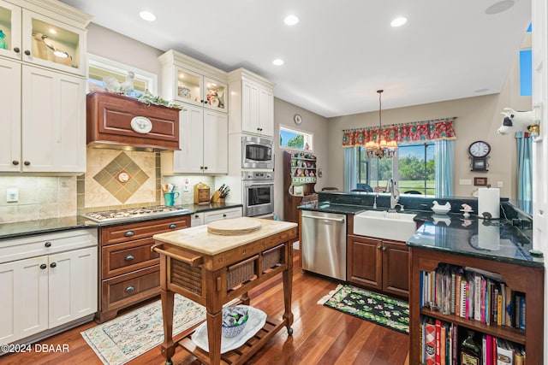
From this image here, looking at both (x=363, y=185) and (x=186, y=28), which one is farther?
(x=363, y=185)

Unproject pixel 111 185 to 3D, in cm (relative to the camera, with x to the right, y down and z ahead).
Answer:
(-182, 4, 283)

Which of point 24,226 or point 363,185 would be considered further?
point 363,185

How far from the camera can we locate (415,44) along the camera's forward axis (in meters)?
3.06

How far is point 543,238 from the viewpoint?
4.14 feet

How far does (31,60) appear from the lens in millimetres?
2080

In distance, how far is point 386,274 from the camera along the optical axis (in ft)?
8.82

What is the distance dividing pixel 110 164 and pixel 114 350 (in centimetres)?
185

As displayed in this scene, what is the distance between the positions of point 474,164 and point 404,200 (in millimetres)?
3239

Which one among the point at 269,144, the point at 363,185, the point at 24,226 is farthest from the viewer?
the point at 363,185

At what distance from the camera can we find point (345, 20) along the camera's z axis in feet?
8.58

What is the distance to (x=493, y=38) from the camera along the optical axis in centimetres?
292

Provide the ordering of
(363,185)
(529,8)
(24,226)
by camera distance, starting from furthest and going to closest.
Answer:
(363,185), (529,8), (24,226)

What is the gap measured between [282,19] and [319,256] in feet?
8.91

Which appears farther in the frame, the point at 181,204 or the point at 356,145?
the point at 356,145

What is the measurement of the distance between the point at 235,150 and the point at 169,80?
121 cm

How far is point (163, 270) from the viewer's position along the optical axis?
1657mm

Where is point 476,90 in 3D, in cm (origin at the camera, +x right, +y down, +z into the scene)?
(380, -173, 473)

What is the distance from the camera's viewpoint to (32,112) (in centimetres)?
209

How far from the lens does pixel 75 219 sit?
7.73 ft

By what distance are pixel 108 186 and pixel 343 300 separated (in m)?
2.85

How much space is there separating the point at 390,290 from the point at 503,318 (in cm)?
133

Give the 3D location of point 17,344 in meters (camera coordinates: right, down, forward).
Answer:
(-1.91, 1.21, 1.88)
